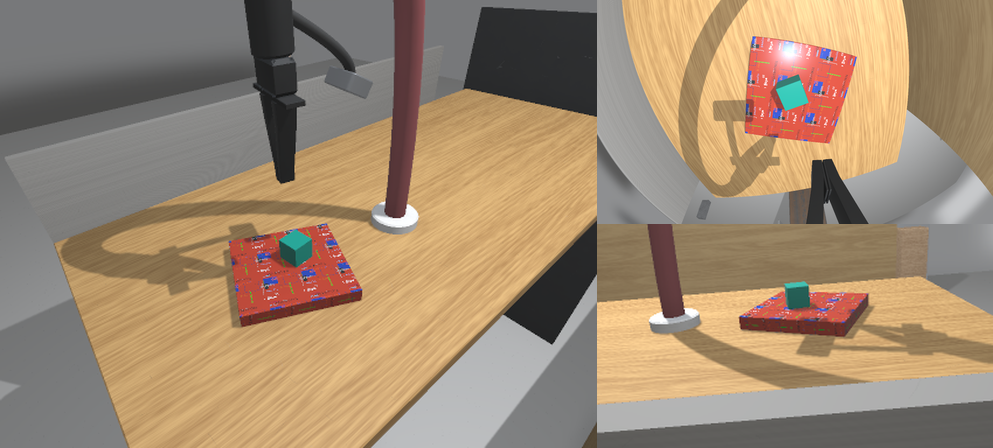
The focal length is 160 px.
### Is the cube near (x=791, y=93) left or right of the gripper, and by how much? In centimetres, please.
left: 2.3

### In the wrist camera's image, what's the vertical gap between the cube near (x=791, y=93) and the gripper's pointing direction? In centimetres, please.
up: 2.0

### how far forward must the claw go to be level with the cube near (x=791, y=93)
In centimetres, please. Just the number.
12.6

